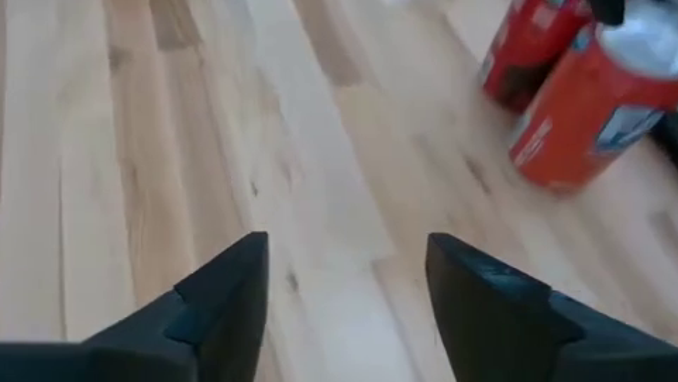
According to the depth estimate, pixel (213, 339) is 6.2 cm from the camera.
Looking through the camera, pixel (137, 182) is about 33.0 cm away.
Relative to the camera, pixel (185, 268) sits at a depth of 30.1 cm.
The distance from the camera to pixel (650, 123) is 26.9 cm.
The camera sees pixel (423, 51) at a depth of 40.7 cm.
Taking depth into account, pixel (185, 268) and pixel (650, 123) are 29.6 cm apart.
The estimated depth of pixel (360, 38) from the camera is 41.2 cm.
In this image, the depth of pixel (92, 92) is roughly 36.8 cm.
